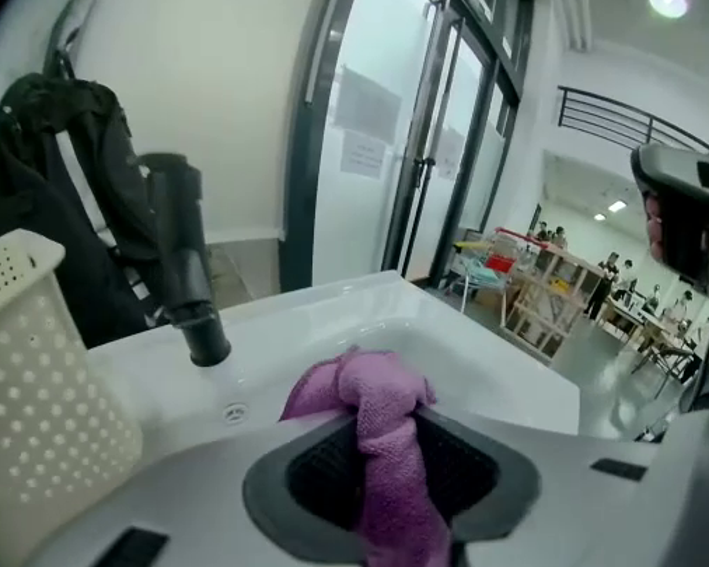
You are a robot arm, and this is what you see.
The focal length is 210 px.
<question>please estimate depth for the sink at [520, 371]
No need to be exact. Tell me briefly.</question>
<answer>The sink at [520, 371] sits about 22 cm away.</answer>
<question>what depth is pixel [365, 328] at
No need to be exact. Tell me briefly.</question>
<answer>Roughly 29 cm.</answer>
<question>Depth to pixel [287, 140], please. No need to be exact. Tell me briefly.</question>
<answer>About 84 cm.</answer>
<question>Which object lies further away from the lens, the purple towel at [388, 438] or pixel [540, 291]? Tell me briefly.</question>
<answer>That's pixel [540, 291].</answer>
